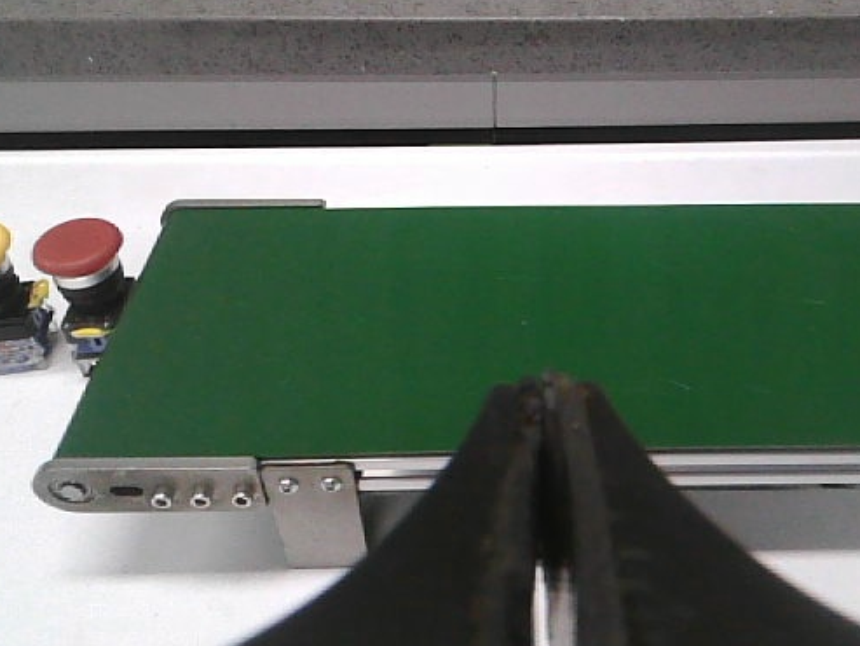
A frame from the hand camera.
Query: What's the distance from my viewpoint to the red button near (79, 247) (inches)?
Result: 15.5 inches
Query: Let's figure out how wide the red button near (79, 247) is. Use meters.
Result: 0.037 meters
